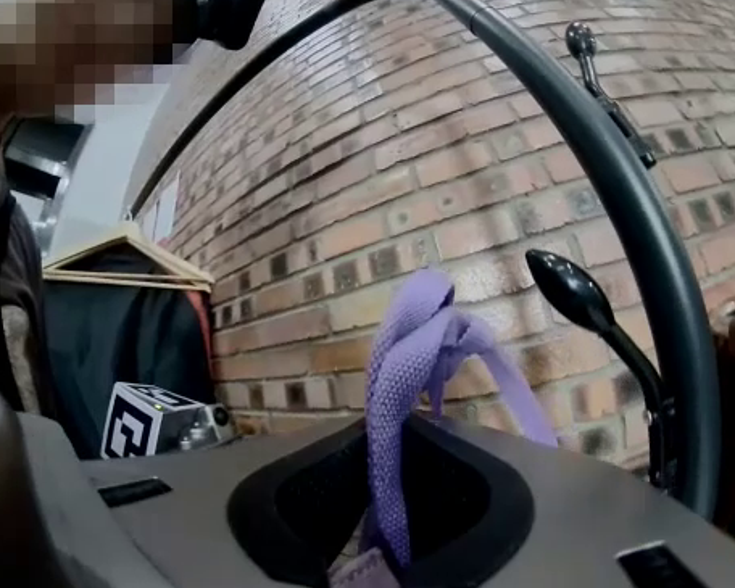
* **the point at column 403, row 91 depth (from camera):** 388mm
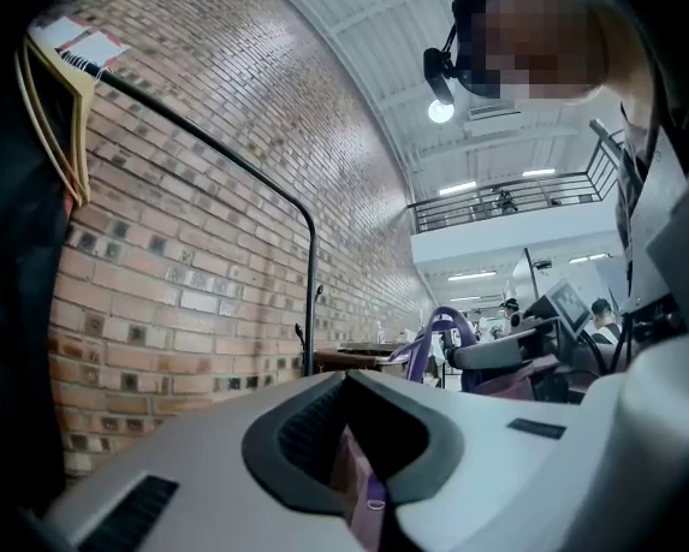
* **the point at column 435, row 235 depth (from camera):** 3794mm
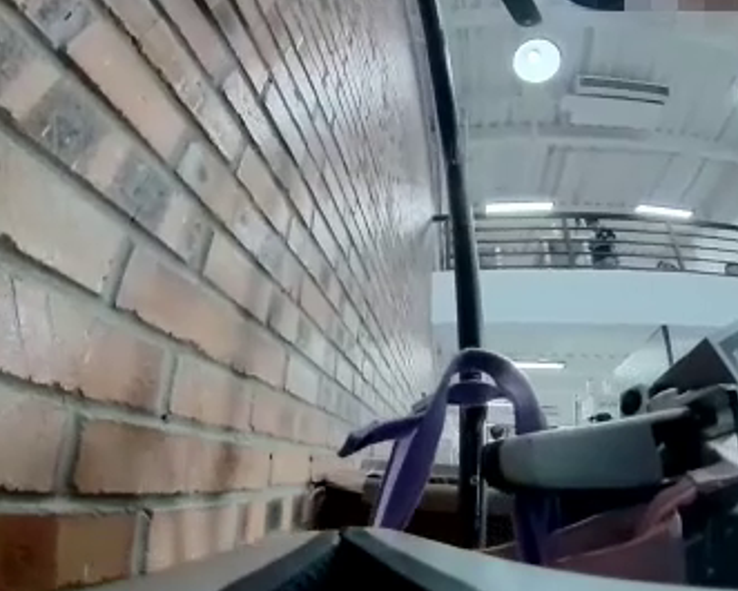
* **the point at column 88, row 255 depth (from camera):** 175mm
